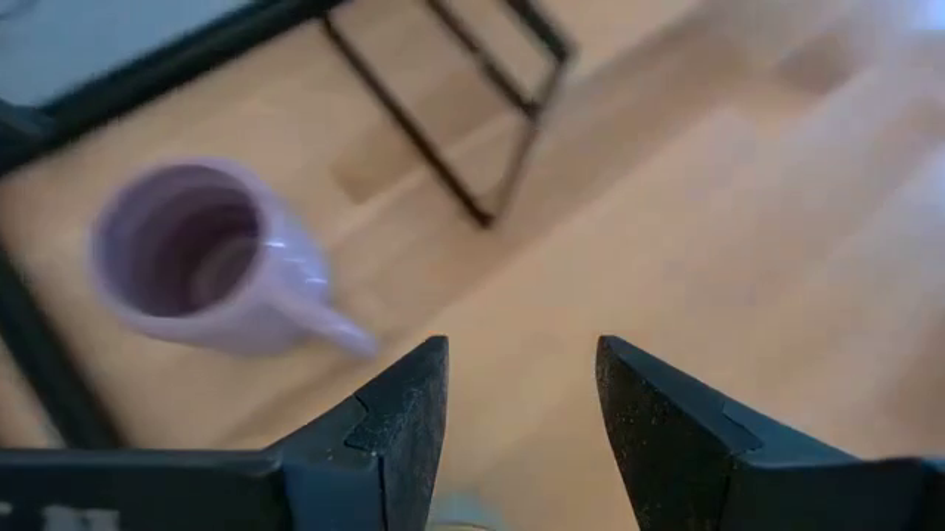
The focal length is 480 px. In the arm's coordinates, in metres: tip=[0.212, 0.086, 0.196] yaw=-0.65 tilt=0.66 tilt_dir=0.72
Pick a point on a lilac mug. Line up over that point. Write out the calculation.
Lilac mug: at (207, 258)
Spot straight below the gripper: (445, 393)
Error right in the image ≈ -0.148 m
Error up in the image ≈ 0.077 m
Image right, in the arm's axes = (cos(yaw), sin(yaw)) = (cos(-0.65), sin(-0.65)) = (0.796, -0.605)
Image up, in the arm's axes = (-sin(yaw), cos(yaw)) = (0.605, 0.796)
Move = error right × image right + error up × image up = -0.148 × (0.796, -0.605) + 0.077 × (0.605, 0.796) = (-0.071, 0.151) m
Goal = tip + move = (0.212, 0.086) + (-0.071, 0.151) = (0.141, 0.237) m
Length of the move = √((-0.071)² + 0.151²) = 0.167 m
Lined up to begin with (within 0.02 m)? 0.167 ≥ 0.02, so no
